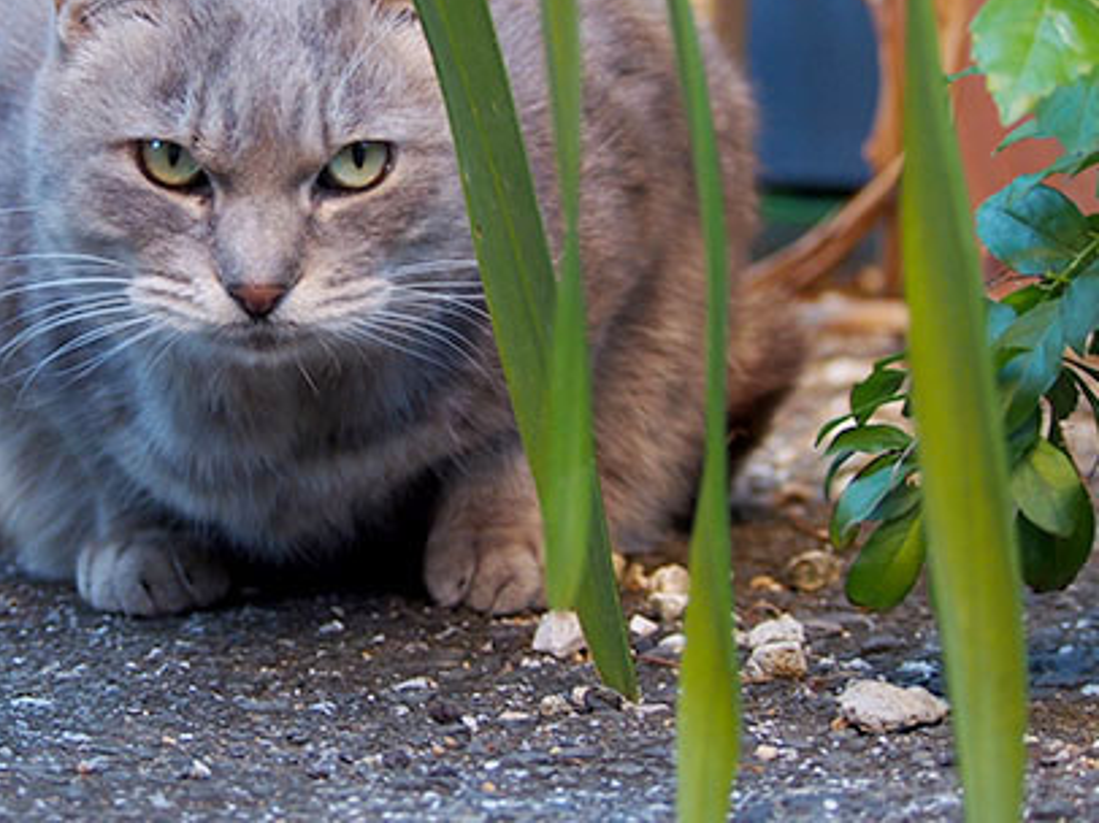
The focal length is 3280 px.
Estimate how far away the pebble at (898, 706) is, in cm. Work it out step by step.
Edge pixels: (836, 700), (945, 717)
Actual size ~ 2.2 cm
Size in pixels = sqrt((945 - 836)**2 + (717 - 700)**2) = 110 px
Distance = focal length * actual size / size in pixels = 3280 * 2.2 / 110 = 65.6 cm
